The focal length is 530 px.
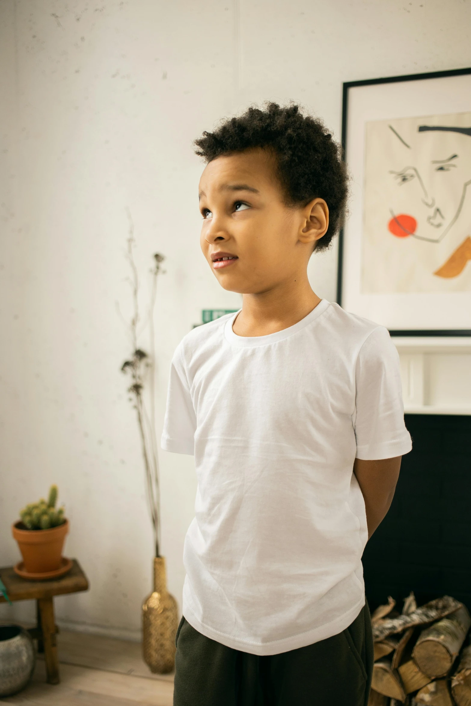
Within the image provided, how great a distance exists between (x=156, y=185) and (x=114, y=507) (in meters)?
1.21

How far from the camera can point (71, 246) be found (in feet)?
6.65

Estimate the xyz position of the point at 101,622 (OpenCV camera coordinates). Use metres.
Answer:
(-0.52, 1.04, 2.04)

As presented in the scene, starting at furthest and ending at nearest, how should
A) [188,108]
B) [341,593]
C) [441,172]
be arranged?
[188,108], [441,172], [341,593]

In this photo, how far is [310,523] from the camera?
748mm

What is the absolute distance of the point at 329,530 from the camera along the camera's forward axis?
760 mm

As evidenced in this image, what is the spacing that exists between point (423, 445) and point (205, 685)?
1087 mm

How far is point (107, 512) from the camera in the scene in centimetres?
203

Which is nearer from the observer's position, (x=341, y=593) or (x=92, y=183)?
(x=341, y=593)

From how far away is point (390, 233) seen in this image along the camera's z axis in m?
1.62

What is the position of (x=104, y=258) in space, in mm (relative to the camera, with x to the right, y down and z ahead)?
(-490, -353, 1987)

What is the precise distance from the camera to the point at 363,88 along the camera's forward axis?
162 cm

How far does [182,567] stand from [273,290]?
4.74 feet

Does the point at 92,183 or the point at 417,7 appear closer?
the point at 417,7

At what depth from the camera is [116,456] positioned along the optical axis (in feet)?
6.59

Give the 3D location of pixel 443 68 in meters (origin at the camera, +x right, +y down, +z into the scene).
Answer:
(0.61, -0.84, 1.57)

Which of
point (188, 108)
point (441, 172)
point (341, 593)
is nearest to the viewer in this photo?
point (341, 593)

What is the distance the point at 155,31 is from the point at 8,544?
2034 millimetres

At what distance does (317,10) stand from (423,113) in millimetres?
484

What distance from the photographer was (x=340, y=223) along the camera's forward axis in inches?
35.7

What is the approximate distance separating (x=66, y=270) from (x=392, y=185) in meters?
1.22

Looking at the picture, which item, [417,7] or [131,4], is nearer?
[417,7]

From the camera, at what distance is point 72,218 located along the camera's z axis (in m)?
2.02
